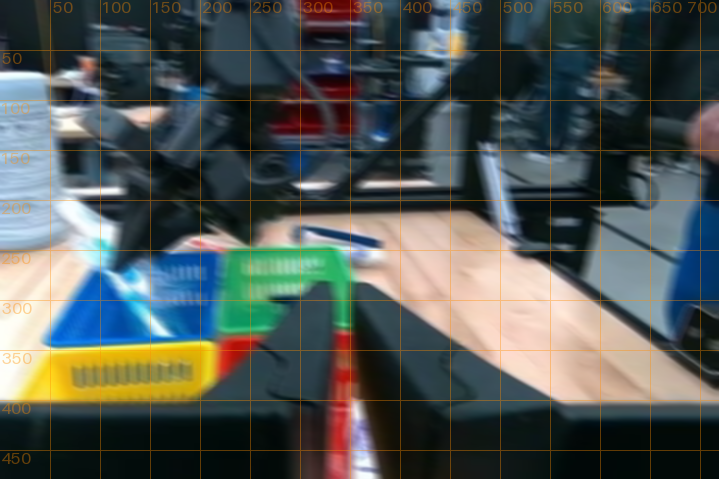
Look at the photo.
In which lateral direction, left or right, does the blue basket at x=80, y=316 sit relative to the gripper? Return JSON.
{"answer": "left"}
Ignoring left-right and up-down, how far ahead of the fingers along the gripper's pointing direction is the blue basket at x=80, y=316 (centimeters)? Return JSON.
{"answer_cm": 23.6}
